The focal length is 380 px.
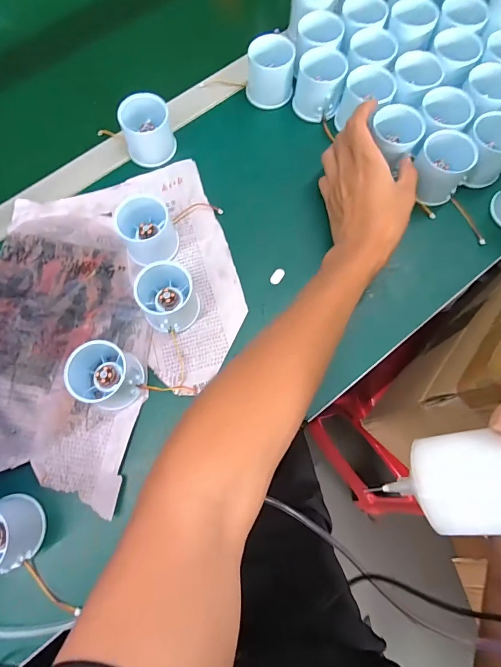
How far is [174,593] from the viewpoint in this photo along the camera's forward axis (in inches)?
6.56

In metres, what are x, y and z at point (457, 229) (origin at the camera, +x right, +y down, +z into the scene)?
(0.218, -0.111, 0.405)

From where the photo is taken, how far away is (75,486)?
0.324m

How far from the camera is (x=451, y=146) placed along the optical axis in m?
0.383

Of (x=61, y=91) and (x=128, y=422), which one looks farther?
(x=61, y=91)

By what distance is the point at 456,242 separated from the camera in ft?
1.320

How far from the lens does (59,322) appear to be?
0.370 metres

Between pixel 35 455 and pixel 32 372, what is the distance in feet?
0.242

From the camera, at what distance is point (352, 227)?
1.119 feet

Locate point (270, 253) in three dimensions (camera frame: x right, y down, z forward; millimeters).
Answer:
(20, -85, 399)

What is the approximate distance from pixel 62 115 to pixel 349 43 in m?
0.665

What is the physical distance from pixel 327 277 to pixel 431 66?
0.974 ft

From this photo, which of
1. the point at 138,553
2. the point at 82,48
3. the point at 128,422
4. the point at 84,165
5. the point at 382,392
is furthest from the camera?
the point at 82,48

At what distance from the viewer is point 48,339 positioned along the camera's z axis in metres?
0.363

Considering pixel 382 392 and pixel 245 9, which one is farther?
pixel 245 9

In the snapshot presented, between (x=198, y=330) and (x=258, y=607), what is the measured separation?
302mm

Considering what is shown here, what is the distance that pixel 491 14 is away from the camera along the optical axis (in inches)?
16.72

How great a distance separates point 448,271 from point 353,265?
143mm

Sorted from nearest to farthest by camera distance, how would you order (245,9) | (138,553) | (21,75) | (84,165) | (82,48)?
(138,553) → (84,165) → (21,75) → (82,48) → (245,9)

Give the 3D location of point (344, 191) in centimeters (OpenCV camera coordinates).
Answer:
(8.7, -13.4, 35.5)

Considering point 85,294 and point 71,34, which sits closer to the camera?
point 85,294

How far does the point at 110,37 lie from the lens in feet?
2.661

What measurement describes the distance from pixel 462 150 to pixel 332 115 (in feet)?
0.484
